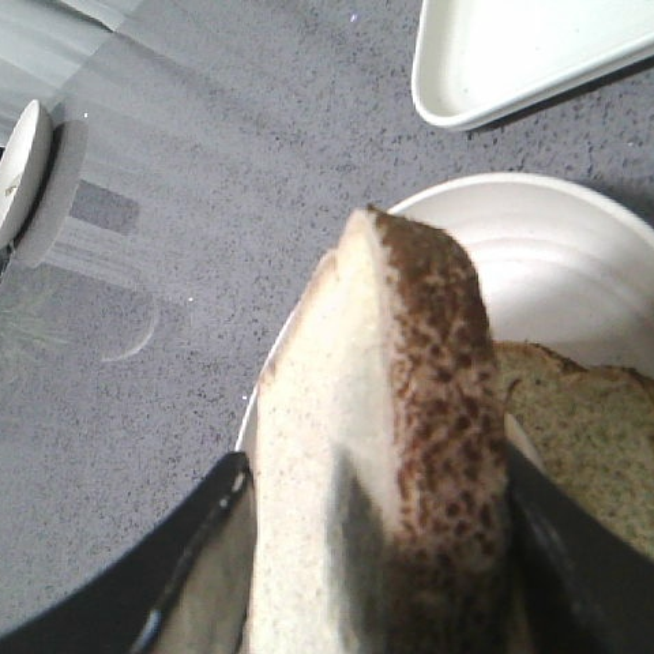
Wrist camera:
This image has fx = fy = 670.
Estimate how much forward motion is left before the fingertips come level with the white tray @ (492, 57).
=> Around 18 centimetres to go.
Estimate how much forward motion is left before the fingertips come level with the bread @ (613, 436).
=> Around 4 centimetres to go.
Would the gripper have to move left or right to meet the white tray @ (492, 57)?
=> From what I can see, right.
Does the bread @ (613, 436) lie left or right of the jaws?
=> For the bread @ (613, 436), it's right.
